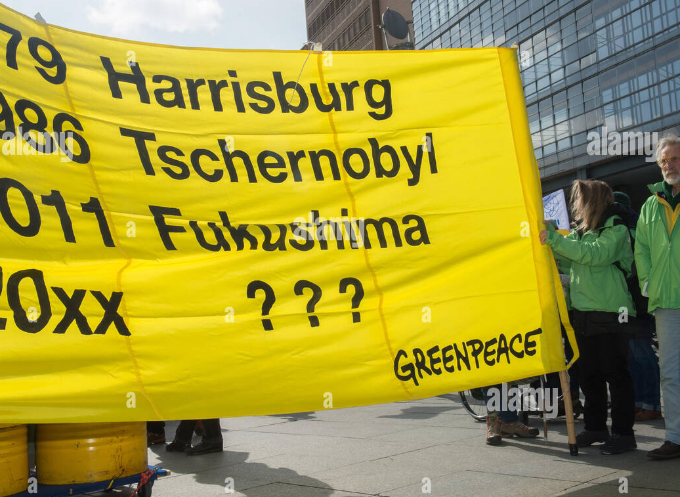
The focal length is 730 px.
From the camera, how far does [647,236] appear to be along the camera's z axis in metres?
5.39

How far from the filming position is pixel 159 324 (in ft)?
12.4

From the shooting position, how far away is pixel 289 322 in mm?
4009

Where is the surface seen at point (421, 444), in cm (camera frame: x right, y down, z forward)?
(71, 171, 635)

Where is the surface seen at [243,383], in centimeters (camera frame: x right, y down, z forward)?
(-51, 71, 384)

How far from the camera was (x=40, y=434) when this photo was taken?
13.8 ft

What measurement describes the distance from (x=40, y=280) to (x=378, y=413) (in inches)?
224

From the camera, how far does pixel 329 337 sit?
4.07m

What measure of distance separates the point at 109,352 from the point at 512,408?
386 centimetres

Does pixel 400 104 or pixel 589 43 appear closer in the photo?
pixel 400 104

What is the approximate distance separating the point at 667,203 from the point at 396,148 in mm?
2163

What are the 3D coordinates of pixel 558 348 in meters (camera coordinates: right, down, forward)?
(1.37, 0.63, 4.58)

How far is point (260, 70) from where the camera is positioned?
4.35 m

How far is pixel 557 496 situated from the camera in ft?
14.1

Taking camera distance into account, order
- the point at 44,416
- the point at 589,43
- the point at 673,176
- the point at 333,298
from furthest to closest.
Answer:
the point at 589,43 → the point at 673,176 → the point at 333,298 → the point at 44,416

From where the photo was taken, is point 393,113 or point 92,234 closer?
point 92,234

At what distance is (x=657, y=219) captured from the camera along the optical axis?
5290mm

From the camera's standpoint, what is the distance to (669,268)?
16.9 feet

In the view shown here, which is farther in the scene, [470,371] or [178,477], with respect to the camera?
[178,477]

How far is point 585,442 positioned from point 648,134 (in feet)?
86.6

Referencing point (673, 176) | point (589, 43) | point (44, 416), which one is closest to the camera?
point (44, 416)

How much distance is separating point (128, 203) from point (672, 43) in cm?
2788

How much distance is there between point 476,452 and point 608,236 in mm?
1997
